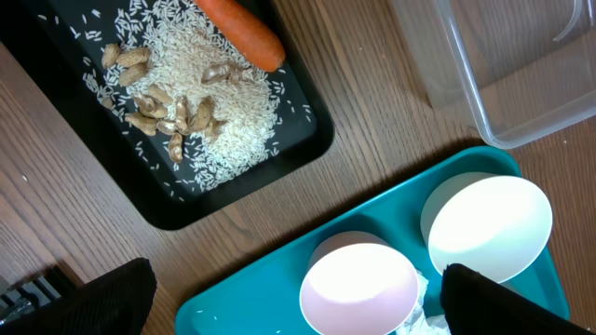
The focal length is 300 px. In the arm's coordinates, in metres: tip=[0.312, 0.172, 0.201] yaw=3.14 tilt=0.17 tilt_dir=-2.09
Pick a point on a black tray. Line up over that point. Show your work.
Black tray: pixel (38, 40)
Going straight down, the gripper lands at: (280, 137)
Error right in the picture ≈ -0.195 m
Error up in the picture ≈ 0.083 m
Picture right, in the arm's axes = (cos(yaw), sin(yaw)) = (cos(3.14), sin(3.14)) = (-1.000, 0.002)
Picture up, in the arm's axes = (-sin(yaw), cos(yaw)) = (-0.002, -1.000)
Move = error right * picture right + error up * picture up = -0.195 * (-1.000, 0.002) + 0.083 * (-0.002, -1.000) = (0.195, -0.083) m
Target = tip + move = (0.312, 0.172) + (0.195, -0.083) = (0.507, 0.089) m
Length of the move = sqrt(0.195^2 + (-0.083)^2) = 0.212 m
Already lined up (within 0.02 m)? 0.212 >= 0.02, so no
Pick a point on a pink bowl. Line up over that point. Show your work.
Pink bowl: pixel (358, 289)
Going straight down, the gripper lands at: (280, 137)
Error right in the picture ≈ 0.089 m
Error up in the picture ≈ -0.180 m
Picture right, in the arm's axes = (cos(yaw), sin(yaw)) = (cos(3.14), sin(3.14)) = (-1.000, 0.002)
Picture up, in the arm's axes = (-sin(yaw), cos(yaw)) = (-0.002, -1.000)
Move = error right * picture right + error up * picture up = 0.089 * (-1.000, 0.002) + (-0.180) * (-0.002, -1.000) = (-0.089, 0.180) m
Target = tip + move = (0.312, 0.172) + (-0.089, 0.180) = (0.223, 0.352) m
Length of the move = sqrt((-0.089)^2 + 0.180^2) = 0.201 m
Already lined up (within 0.02 m)? 0.201 >= 0.02, so no
